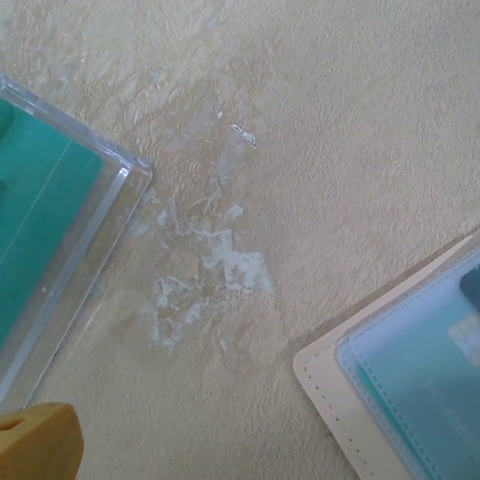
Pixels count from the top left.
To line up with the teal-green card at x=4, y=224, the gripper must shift left.
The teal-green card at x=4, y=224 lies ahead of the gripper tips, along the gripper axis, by 0.049 meters.
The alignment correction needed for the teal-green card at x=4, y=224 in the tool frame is 0.085 meters left and 0.026 meters up.
